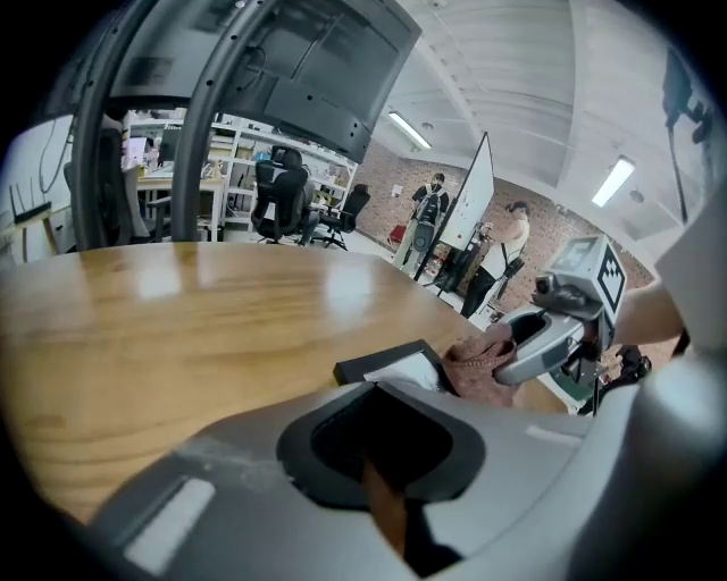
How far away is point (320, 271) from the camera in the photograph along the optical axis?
0.922ft

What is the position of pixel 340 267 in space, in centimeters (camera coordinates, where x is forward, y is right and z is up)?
(32.7, -5.4, 5.5)

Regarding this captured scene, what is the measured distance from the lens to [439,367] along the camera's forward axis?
0.166 metres

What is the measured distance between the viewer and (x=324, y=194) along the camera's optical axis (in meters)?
2.848

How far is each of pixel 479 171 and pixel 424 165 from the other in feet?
9.959

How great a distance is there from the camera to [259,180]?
4.175 ft

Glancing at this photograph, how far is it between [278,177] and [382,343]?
5.758 feet

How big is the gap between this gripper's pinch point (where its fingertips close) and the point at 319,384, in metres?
0.048

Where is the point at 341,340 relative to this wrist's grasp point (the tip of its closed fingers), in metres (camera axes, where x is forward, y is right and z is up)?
(0.059, -0.035, 0.008)

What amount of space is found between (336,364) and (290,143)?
127.07 inches

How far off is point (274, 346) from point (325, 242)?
302.5cm

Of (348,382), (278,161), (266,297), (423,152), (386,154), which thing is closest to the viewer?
(348,382)

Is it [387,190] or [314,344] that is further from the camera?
[387,190]

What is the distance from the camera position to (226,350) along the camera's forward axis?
109mm

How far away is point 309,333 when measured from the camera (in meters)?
0.161

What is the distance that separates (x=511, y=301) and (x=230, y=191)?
481.6 centimetres

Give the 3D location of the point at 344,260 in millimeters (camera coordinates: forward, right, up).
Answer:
(369, -51, 77)

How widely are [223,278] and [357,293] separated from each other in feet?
0.608

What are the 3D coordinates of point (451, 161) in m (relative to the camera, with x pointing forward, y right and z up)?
(2.818, 1.726, 2.782)

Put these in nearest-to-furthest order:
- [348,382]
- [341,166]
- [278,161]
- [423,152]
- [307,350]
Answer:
[348,382] → [307,350] → [278,161] → [341,166] → [423,152]

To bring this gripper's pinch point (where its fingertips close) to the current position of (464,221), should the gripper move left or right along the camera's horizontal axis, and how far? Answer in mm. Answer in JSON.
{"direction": "right", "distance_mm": 825}

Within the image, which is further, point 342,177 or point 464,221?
point 342,177

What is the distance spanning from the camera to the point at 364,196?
244.8 centimetres

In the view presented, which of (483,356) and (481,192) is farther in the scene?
(481,192)

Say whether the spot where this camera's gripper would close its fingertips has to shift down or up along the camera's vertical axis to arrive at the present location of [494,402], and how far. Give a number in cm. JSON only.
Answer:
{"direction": "down", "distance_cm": 4.9}

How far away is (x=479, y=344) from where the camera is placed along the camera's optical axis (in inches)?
5.26

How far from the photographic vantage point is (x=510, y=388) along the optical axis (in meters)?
0.128
